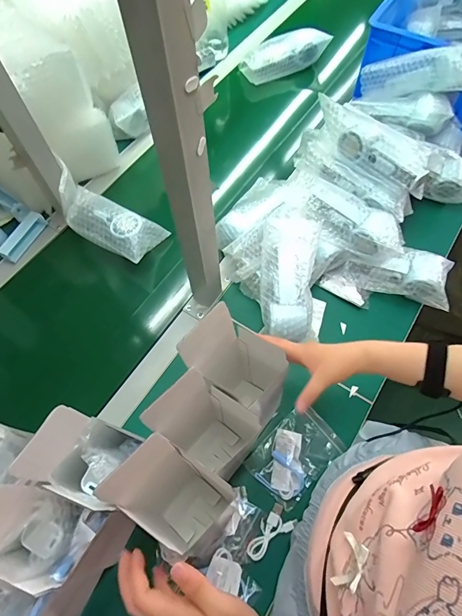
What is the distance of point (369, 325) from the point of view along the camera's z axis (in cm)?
62.5

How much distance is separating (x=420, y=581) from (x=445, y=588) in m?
0.02

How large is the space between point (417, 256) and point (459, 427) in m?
0.27

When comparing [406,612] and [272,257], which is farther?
[272,257]

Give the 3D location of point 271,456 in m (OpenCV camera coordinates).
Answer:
(0.058, 0.209, 0.529)

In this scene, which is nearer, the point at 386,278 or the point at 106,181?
the point at 386,278

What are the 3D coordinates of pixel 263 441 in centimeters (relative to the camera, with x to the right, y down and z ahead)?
(4.8, 19.6, 54.7)

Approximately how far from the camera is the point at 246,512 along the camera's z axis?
502 mm

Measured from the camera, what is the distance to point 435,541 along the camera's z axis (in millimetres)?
222

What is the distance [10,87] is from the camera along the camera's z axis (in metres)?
0.52

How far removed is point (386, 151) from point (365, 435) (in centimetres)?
44.5

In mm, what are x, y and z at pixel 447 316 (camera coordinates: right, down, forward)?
(696, 27, 1201)

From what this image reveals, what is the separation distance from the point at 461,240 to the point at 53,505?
1.31 metres

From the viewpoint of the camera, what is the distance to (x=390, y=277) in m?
0.63

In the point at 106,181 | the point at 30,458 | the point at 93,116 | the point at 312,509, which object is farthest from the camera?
the point at 106,181

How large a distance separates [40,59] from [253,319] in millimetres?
518

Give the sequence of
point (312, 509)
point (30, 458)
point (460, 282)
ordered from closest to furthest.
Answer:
point (30, 458), point (312, 509), point (460, 282)

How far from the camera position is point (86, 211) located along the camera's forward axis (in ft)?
2.20

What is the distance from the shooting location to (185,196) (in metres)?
0.42

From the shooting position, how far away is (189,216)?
453 millimetres

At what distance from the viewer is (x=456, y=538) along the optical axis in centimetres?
21.3

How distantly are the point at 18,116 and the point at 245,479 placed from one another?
24.32 inches

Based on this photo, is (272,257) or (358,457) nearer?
(358,457)
